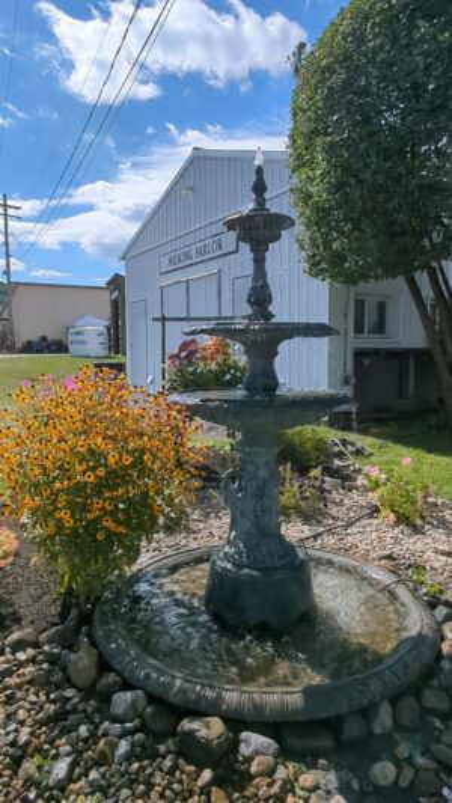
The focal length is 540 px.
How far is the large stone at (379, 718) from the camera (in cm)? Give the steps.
Edges: (382, 701), (382, 735)
Physical size ≈ 13.8 cm
Size in the image = 735 - 701 = 34 px
Depth = focal length × physical size / size in the image = 540 × 13.8 / 34 = 219.2 cm
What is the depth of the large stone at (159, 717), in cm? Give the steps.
Edges: (142, 719), (177, 719)
Physical size ≈ 14.4 cm
Size in the image = 177 - 142 = 35 px
Depth = focal length × physical size / size in the image = 540 × 14.4 / 35 = 222.2 cm
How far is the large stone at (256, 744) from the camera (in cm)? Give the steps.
Edges: (238, 744), (278, 744)
Physical size ≈ 15.1 cm
Size in the image = 278 - 238 = 40 px
Depth = focal length × physical size / size in the image = 540 × 15.1 / 40 = 203.8 cm
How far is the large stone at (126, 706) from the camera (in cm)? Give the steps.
Edges: (109, 704), (147, 704)
Physical size ≈ 15.6 cm
Size in the image = 147 - 109 = 38 px
Depth = focal length × physical size / size in the image = 540 × 15.6 / 38 = 221.7 cm
